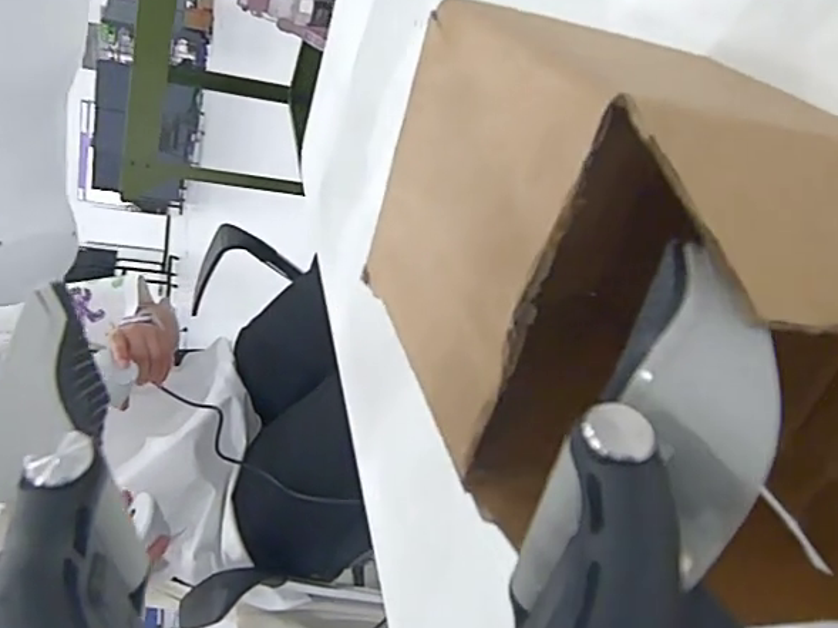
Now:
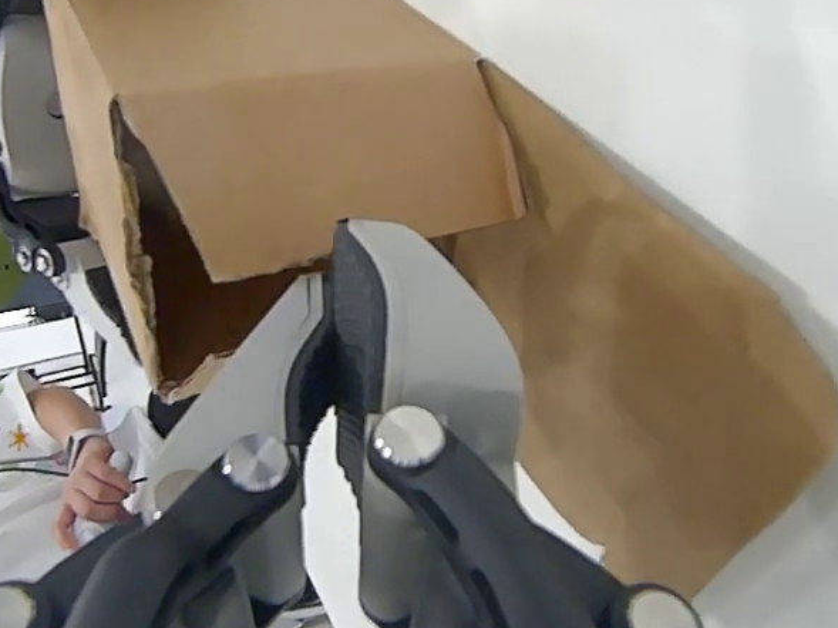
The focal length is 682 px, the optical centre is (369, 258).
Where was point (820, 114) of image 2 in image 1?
out of view
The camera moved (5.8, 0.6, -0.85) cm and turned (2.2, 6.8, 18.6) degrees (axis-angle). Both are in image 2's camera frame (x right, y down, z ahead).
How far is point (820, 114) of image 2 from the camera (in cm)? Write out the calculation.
Match in image 1: out of view, so can't triangulate
Depth by eye ≈ 8.8 cm
